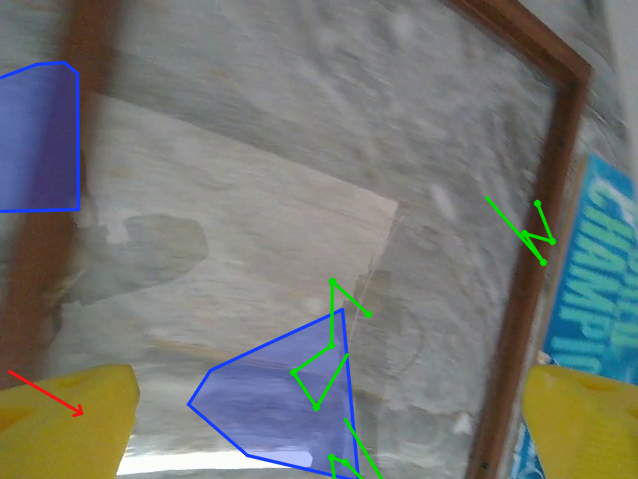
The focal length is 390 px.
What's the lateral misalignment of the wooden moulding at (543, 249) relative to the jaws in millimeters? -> right: 176 millimeters
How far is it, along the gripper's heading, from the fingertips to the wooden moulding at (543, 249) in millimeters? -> around 216 millimeters
